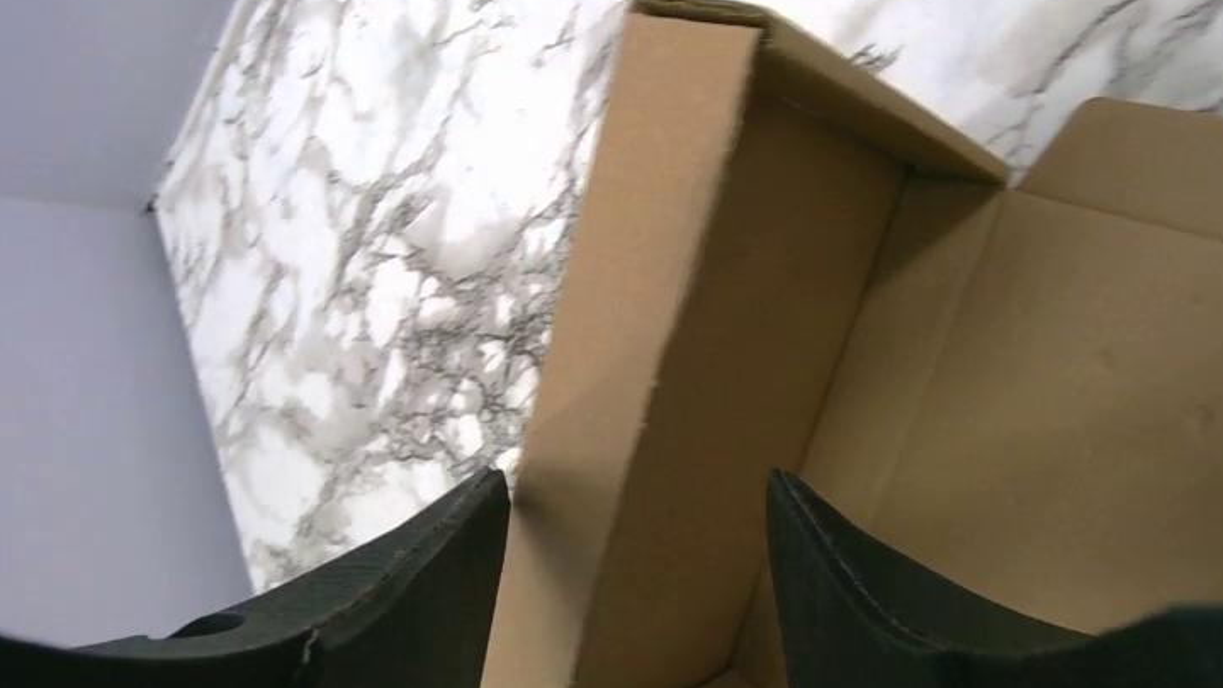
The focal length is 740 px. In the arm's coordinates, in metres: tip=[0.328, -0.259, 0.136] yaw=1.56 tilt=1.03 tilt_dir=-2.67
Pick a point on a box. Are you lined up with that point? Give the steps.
Box: pixel (1057, 364)
Spot straight below the gripper: (635, 483)
Error right in the image: about 0.058 m
Error up in the image: about 0.026 m
Image right, in the arm's axes = (cos(yaw), sin(yaw)) = (cos(1.56), sin(1.56)) = (0.011, 1.000)
Image up, in the arm's axes = (-sin(yaw), cos(yaw)) = (-1.000, 0.011)
Move = error right * image right + error up * image up = 0.058 * (0.011, 1.000) + 0.026 * (-1.000, 0.011) = (-0.025, 0.058) m
Goal = tip + move = (0.328, -0.259) + (-0.025, 0.058) = (0.303, -0.201) m
Length of the move = sqrt((-0.025)^2 + 0.058^2) = 0.063 m
Lined up (within 0.02 m)? 0.063 >= 0.02, so no
